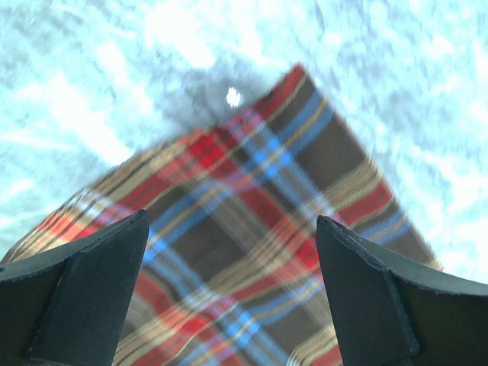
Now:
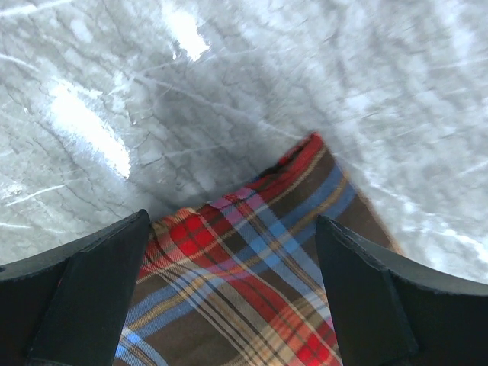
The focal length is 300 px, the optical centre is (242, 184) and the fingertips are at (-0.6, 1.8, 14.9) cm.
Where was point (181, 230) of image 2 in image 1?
[195, 149]
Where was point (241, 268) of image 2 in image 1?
[246, 179]
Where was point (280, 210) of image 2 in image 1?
[275, 127]
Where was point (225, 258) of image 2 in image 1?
[233, 171]
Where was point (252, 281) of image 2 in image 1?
[256, 192]
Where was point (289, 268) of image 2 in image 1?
[285, 179]
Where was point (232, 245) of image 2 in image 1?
[238, 159]
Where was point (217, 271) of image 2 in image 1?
[227, 182]
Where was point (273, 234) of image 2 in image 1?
[271, 147]
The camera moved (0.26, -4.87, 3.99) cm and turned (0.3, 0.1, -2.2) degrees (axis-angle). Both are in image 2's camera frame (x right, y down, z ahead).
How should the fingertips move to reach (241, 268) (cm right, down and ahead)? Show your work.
Match in image 1: (246, 179)
Lens distortion: small
Corrected for the turn = (246, 179) rotated by (-0.3, -0.1, 2.2) degrees = (246, 181)
Parallax in y = 181 - 268 = -87 px
Pixels from centre = 181 - 184 = -3 px
Depth = (focal length * move down - pixels from centre * move ahead) / parallax = (300 * (-4.87) - (-3) * 3.99) / (-87) = (-1461 - (-11.97)) / (-87) = -1449.03 / (-87) = 16.7 cm
Right of the camera = (x - centre x) * depth / focal length = (241 - 242) * 16.7 / 300 = -0.1 cm
Down from the camera = (y - centre y) * depth / focal length = (268 - 184) * 16.7 / 300 = 4.7 cm
From the fingertips = (right, down, depth) - fingertips = (-0.1, 4.7, 16.7) - (-0.6, 1.8, 14.9) = (0.5, 2.9, 1.8) cm
Between the fingers? no
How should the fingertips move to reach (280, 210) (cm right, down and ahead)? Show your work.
Match in image 1: (275, 127)
Lens distortion: small
Corrected for the turn = (275, 127) rotated by (-0.3, -0.1, 2.2) degrees = (277, 130)
Parallax in y = 130 - 210 = -80 px
Pixels from centre = 130 - 184 = -54 px
Depth = (focal length * move down - pixels from centre * move ahead) / parallax = (300 * (-4.87) - (-54) * 3.99) / (-80) = (-1461 - (-215.46)) / (-80) = -1245.54 / (-80) = 15.6 cm
Right of the camera = (x - centre x) * depth / focal length = (280 - 242) * 15.6 / 300 = 2.0 cm
Down from the camera = (y - centre y) * depth / focal length = (210 - 184) * 15.6 / 300 = 1.4 cm
From the fingertips = (right, down, depth) - fingertips = (2.0, 1.4, 15.6) - (-0.6, 1.8, 14.9) = (2.6, -0.4, 0.7) cm
Between the fingers? maybe
